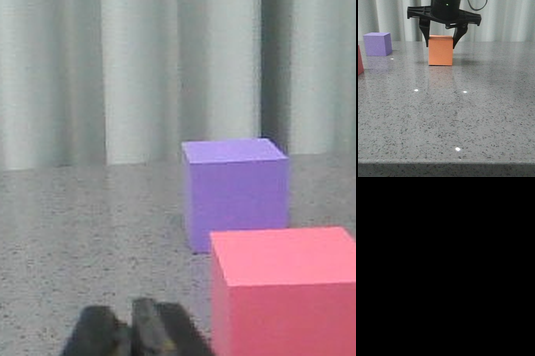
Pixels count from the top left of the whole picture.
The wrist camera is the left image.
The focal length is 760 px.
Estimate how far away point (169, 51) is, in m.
0.721
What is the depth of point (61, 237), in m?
0.531
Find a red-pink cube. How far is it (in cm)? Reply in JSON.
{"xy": [299, 327], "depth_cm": 29.0}
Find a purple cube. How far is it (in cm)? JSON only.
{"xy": [235, 193], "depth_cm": 47.6}
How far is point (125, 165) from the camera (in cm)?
72.1
